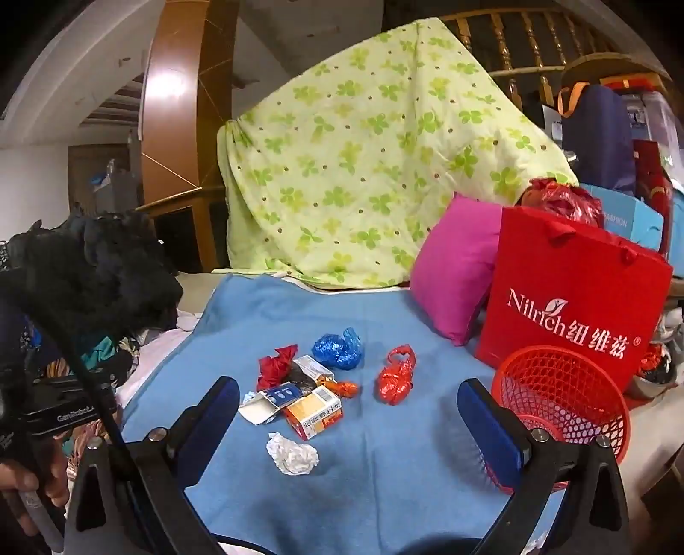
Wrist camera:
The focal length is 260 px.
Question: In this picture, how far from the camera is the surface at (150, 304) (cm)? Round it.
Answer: 61 centimeters.

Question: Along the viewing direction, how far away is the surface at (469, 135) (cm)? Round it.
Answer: 65 centimeters.

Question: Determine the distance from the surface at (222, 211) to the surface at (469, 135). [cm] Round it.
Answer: 112 centimeters.

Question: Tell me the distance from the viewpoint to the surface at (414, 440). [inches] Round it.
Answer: 14 inches.

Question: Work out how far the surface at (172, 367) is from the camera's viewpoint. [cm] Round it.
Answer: 55 centimeters.

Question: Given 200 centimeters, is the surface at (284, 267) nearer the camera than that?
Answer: Yep.

